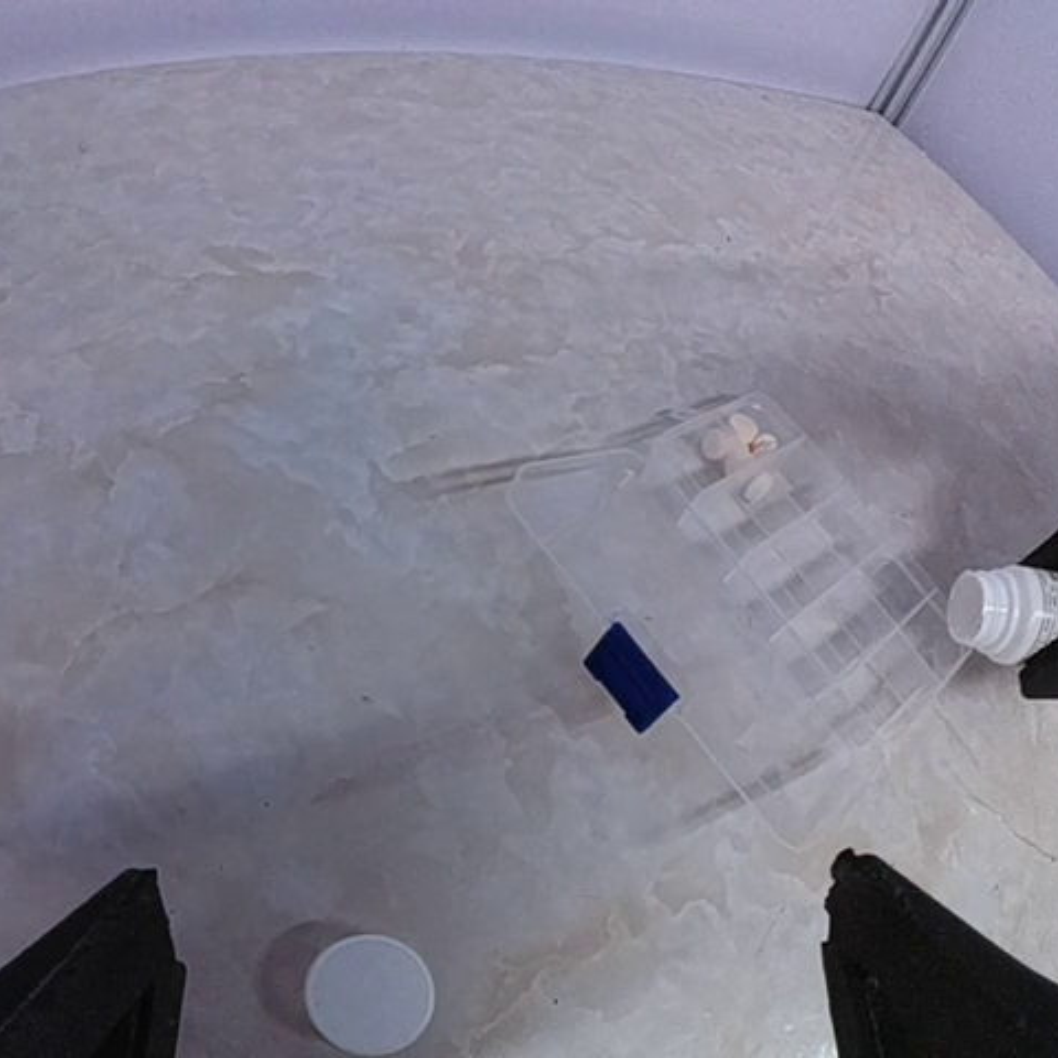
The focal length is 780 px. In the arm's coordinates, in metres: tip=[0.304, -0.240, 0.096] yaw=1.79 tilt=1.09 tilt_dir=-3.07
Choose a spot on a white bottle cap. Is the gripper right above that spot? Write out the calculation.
White bottle cap: at (366, 986)
Spot straight below the gripper: (402, 959)
Gap right in the image ~ -0.009 m
Gap up in the image ~ -0.007 m
Image right, in the arm's axes = (cos(yaw), sin(yaw)) = (cos(1.79), sin(1.79)) = (-0.217, 0.976)
Image up, in the arm's axes = (-sin(yaw), cos(yaw)) = (-0.976, -0.217)
Move = gap right * image right + gap up * image up = -0.009 * (-0.217, 0.976) + (-0.007) * (-0.976, -0.217) = (0.009, -0.007) m
Goal = tip + move = (0.304, -0.240) + (0.009, -0.007) = (0.313, -0.247) m
Distance to move = sqrt(0.009**2 + (-0.007)**2) = 0.011 m
Lined up (within 0.02 m)? 0.011 < 0.02, so yes
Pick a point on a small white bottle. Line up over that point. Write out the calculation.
Small white bottle: at (1012, 611)
Spot straight below the gripper: (402, 959)
Gap right in the image ~ 0.184 m
Gap up in the image ~ 0.084 m
Image right, in the arm's axes = (cos(yaw), sin(yaw)) = (cos(1.79), sin(1.79)) = (-0.217, 0.976)
Image up, in the arm's axes = (-sin(yaw), cos(yaw)) = (-0.976, -0.217)
Move = gap right * image right + gap up * image up = 0.184 * (-0.217, 0.976) + 0.084 * (-0.976, -0.217) = (-0.122, 0.161) m
Goal = tip + move = (0.304, -0.240) + (-0.122, 0.161) = (0.182, -0.079) m
Distance to move = sqrt((-0.122)**2 + 0.161**2) = 0.202 m
Lined up to begin with (within 0.02 m)? 0.202 >= 0.02, so no
